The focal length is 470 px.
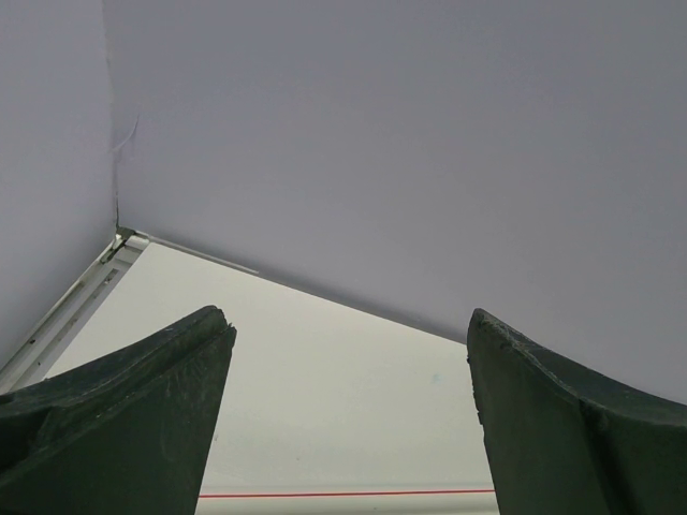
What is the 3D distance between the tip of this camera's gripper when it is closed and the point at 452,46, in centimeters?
36.6

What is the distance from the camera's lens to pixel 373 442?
534 mm

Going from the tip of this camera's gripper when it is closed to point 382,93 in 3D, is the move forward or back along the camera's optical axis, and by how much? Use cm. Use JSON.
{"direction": "forward", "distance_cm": 32.2}

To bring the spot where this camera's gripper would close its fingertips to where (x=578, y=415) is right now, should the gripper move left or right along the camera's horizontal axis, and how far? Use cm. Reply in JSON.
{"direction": "right", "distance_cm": 3.4}

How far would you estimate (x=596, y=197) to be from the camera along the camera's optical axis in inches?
19.78

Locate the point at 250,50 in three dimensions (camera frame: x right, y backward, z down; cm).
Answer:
(-9.2, -46.9, -20.6)

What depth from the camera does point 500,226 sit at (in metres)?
0.55

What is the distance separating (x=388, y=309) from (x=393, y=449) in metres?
0.21

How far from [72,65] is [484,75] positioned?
39.9 centimetres

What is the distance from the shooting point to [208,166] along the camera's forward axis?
57.5 centimetres

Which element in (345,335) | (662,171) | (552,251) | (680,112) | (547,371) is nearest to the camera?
(547,371)

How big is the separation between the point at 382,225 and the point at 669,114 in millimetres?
319

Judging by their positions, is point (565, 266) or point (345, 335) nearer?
point (565, 266)

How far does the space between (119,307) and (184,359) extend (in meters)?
0.52

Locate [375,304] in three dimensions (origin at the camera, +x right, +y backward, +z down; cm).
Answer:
(4.7, -68.4, 6.9)

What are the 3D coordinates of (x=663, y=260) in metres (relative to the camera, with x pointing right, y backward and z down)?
(0.385, -0.540, 0.003)

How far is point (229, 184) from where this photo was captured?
588 mm

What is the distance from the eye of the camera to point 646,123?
44.0 centimetres

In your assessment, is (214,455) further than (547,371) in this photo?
Yes

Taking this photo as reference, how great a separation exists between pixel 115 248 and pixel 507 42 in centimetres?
55.5

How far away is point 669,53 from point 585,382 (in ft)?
1.46

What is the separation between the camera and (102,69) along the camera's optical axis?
50.7 centimetres

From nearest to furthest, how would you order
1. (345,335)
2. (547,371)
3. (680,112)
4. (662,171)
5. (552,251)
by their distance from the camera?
(547,371) < (680,112) < (662,171) < (552,251) < (345,335)

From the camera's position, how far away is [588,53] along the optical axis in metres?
0.41

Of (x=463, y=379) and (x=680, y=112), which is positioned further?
(x=463, y=379)

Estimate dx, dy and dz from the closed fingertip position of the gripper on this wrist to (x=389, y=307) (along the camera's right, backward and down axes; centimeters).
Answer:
(6.6, -53.4, 5.5)

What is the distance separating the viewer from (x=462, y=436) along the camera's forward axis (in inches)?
22.44
